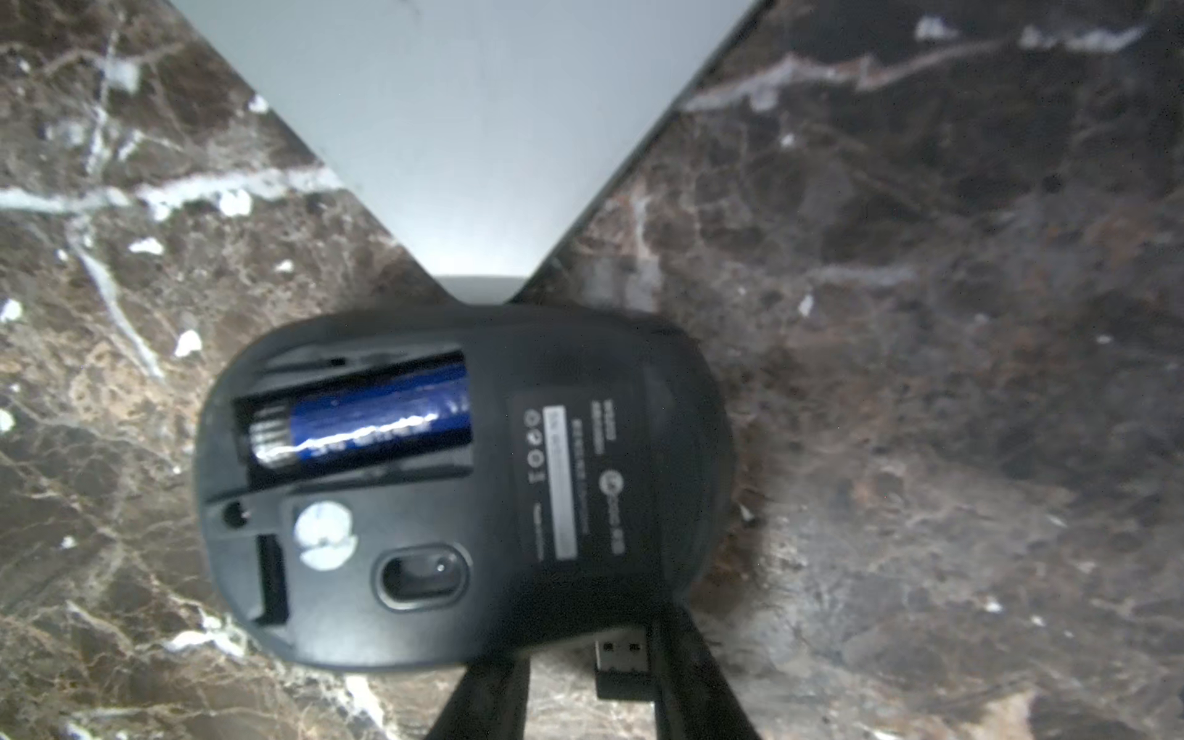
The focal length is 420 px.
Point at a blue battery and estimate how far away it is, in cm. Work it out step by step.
Pixel: (401, 412)
Opposite edges: (249, 442), (469, 400)
Apparent size = sqrt((469 - 249)^2 + (442 - 400)^2) = 224 px
True size: about 3.8 cm
Distance from the camera = focal length * true size / apparent size = 420 * 3.8 / 224 = 7.1 cm
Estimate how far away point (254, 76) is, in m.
0.09
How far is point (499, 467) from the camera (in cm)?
6.7
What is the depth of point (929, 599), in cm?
8.7
